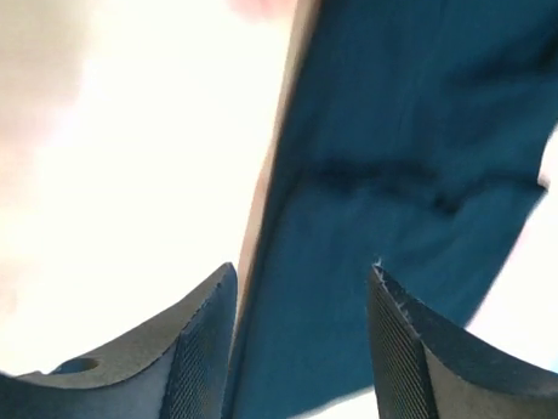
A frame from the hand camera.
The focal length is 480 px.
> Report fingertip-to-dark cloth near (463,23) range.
198 mm
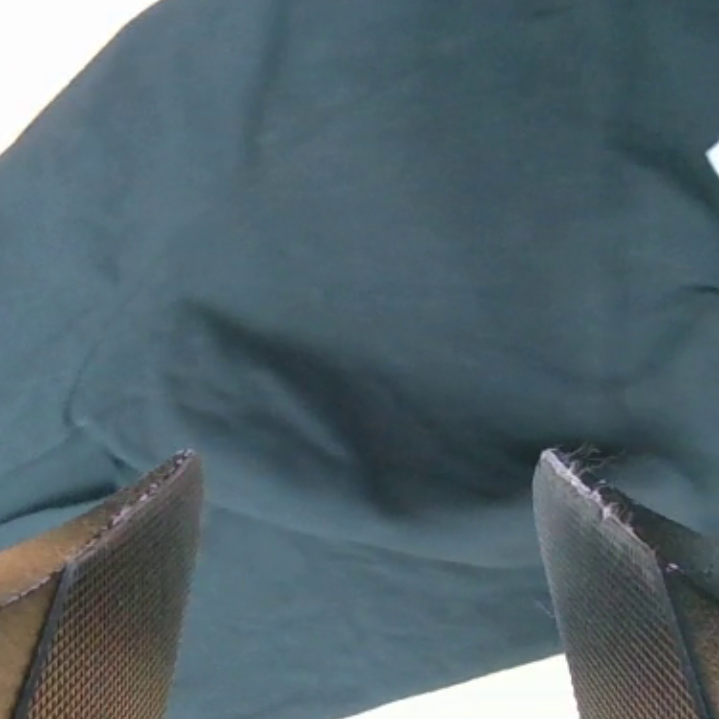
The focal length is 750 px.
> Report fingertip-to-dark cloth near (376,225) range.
116 mm
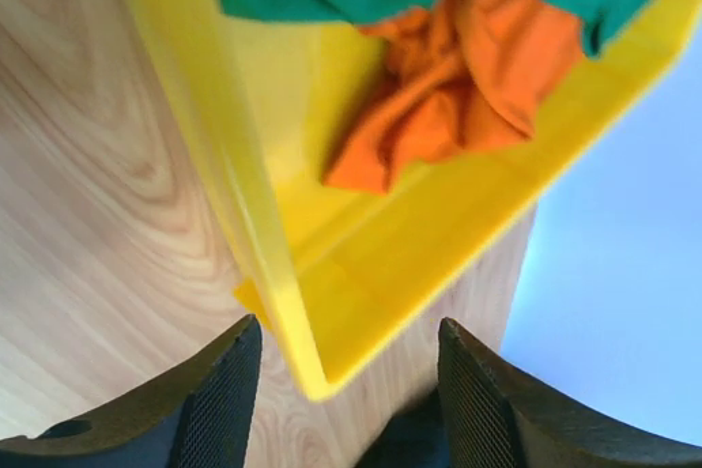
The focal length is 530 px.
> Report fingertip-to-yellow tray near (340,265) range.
138 mm
